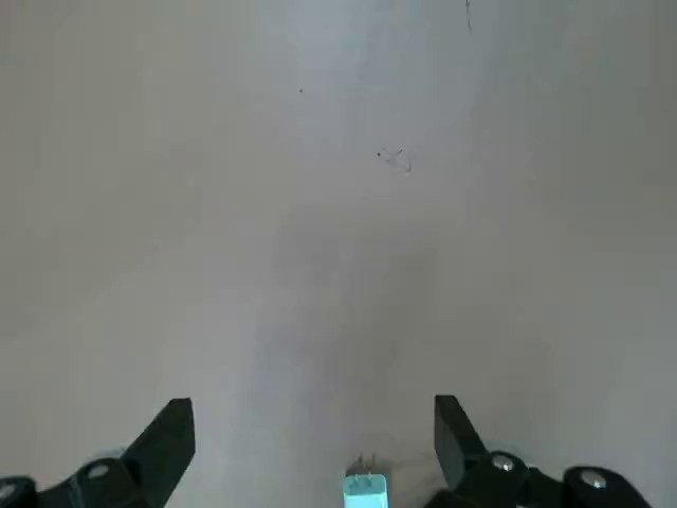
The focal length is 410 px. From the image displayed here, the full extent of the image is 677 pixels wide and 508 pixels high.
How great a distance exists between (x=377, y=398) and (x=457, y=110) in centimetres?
27.0

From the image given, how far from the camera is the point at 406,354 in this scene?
1.255 feet

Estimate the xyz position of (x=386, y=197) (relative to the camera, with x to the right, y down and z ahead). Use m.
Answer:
(0.040, -0.050, 0.351)

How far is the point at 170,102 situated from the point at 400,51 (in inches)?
7.53

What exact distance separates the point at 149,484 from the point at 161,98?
1.020 feet

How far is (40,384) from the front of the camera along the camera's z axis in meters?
0.392

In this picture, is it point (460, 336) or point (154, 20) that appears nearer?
point (154, 20)

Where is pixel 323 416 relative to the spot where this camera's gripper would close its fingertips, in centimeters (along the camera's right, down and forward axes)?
(-0.8, 10.2, 24.2)

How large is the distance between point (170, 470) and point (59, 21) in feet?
1.193

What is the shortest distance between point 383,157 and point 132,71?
0.216 meters

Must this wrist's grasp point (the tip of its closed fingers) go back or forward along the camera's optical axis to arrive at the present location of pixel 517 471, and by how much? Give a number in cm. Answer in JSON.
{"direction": "back", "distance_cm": 6.3}

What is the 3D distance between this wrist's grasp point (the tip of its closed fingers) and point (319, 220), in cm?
21.7

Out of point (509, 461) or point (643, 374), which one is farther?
point (643, 374)

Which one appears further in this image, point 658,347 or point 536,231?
point 658,347

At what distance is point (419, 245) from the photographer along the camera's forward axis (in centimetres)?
36.0

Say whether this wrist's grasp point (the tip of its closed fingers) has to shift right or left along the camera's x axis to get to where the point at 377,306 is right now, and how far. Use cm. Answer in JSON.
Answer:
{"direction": "right", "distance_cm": 4.2}

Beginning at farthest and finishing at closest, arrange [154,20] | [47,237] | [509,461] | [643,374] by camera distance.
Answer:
[643,374] > [47,237] > [154,20] > [509,461]

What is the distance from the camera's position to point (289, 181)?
1.143 ft

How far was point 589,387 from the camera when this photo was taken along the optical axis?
389 mm

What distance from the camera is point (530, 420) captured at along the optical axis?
0.397m

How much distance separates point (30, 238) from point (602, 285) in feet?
1.686

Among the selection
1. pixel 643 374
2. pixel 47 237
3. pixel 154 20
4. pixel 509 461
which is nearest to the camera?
pixel 509 461

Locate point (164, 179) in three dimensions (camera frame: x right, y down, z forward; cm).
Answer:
(-15.0, -6.5, 34.9)

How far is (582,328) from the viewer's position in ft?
1.233

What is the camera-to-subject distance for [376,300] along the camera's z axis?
1.218 ft

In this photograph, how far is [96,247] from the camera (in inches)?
14.27

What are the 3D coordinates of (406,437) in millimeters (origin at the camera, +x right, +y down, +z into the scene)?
(66, 179, 402)
